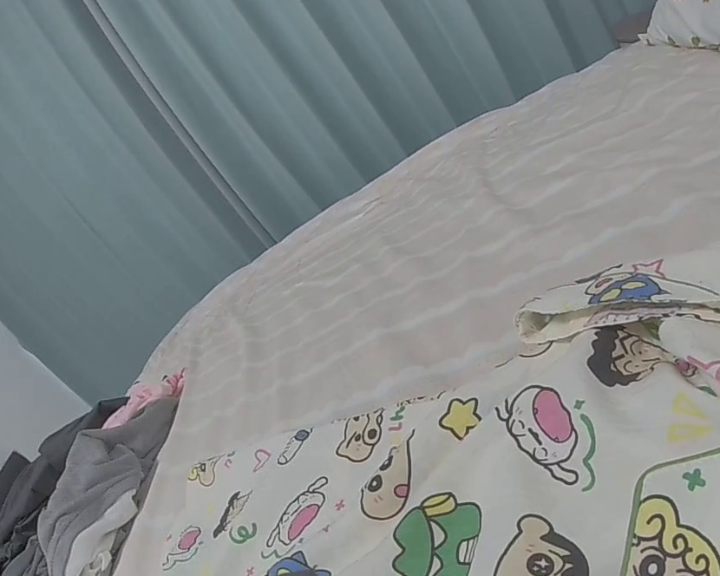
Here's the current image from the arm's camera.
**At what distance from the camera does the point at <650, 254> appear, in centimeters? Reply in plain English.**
Around 25.9cm.

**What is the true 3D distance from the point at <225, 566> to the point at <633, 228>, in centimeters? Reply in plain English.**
Estimated: 39.1cm.

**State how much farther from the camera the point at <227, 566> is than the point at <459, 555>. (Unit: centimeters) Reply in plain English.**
by 11.2cm

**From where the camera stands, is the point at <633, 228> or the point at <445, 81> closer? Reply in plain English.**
That's the point at <633, 228>.

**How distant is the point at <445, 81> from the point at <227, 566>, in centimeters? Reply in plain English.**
Close to 135.9cm.

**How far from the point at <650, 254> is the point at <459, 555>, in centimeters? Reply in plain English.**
Just about 22.7cm.

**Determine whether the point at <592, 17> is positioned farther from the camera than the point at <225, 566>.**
yes

